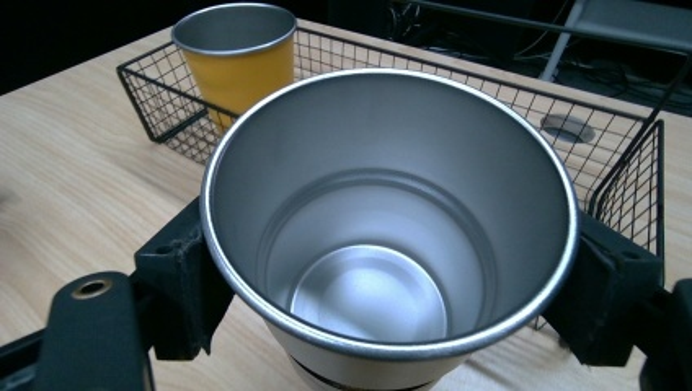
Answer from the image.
Prompt: Check whether the spot at pixel 402,56 lies at a greater depth than the yellow cup at 237,56. (Y/N)
Response: Y

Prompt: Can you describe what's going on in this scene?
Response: A black gripper is holding an open metal cup, seen from above, with its shiny interior empty. Behind it, a black wire basket sits on a light wood table with a yellow cup at its left end. The background beyond the table is mostly dark, with part of a chair or similar grey object at the upper right.

Prompt: Between the spot at pixel 44,85 and the spot at pixel 599,26, how much farther out is the latter? Measure in m. Leave out the unit.
Response: 0.946

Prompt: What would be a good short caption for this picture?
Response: Gripper holding a metal cup near a wire basket

Prompt: Please report the distance between the lens and the spot at pixel 526,352. Measure in m. Leave out the unit.
Response: 0.201

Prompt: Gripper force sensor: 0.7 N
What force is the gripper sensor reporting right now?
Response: The gripper force sensor reads 0.7 N.

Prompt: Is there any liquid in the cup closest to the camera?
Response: No, it's empty.

Prompt: Can you tell if the spot at pixel 658,193 is more than 0.3 meters away from the camera? (Y/N)
Response: N

